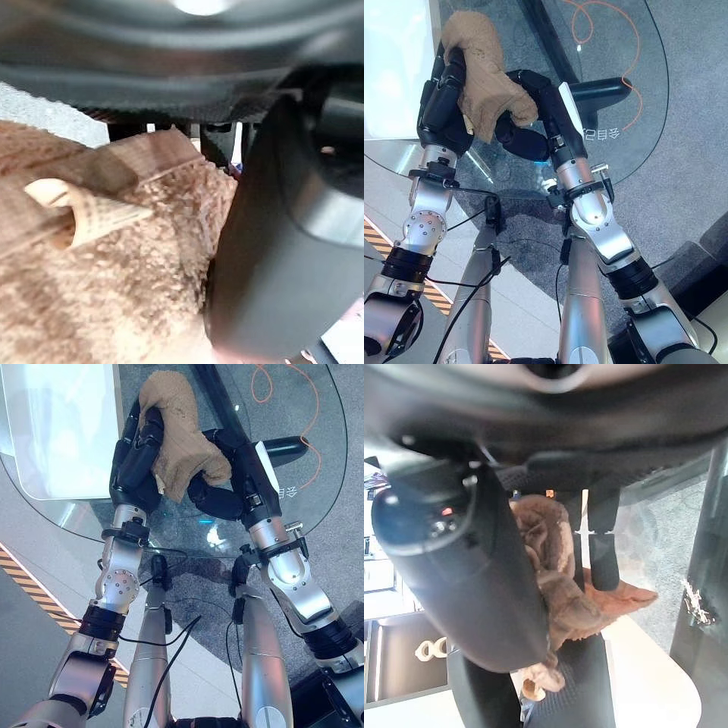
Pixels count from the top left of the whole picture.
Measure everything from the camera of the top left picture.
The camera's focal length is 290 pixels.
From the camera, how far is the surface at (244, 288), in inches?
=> It's roughly 2.8 in from the lens.
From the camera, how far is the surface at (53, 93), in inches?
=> I'd estimate 2.5 in.
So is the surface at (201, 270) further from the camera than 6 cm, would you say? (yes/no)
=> Yes.
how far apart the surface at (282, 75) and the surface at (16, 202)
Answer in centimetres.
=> I get 7.4 cm.
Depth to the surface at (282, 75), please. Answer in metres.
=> Somewhere near 0.058 m.
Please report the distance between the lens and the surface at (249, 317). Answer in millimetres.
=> It's about 74 mm away.
